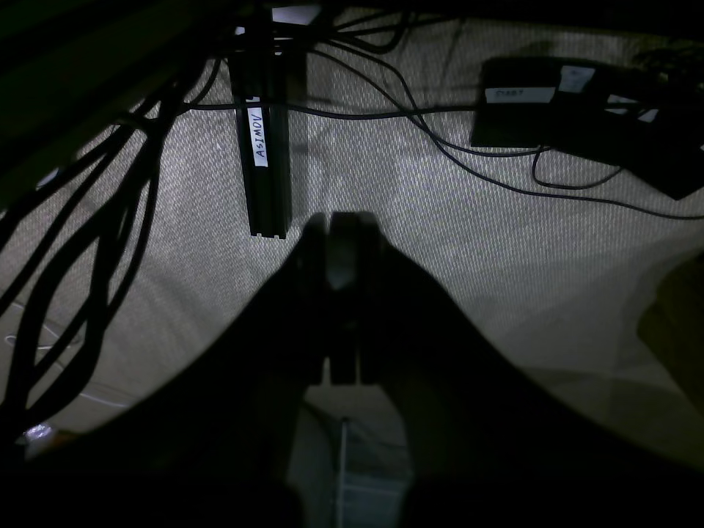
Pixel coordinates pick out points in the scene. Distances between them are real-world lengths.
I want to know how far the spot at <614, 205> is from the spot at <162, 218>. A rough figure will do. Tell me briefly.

Roughly 80 cm.

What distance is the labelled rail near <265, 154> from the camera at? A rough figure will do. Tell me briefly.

Depth: 60 cm.

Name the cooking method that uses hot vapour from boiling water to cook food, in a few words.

Steaming

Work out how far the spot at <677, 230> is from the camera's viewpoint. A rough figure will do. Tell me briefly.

Depth: 69 cm.

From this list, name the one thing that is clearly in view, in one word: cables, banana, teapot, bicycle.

Cables

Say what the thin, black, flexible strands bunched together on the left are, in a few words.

A bundle of black cables

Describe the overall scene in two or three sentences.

A dim view looks onto a pale, woven-textured surface with black cables running across it. Several dark objects with white labels rest there, and a large dark shape that looks like part of a gripper fills the lower middle. The edges of the picture are mostly in shadow.

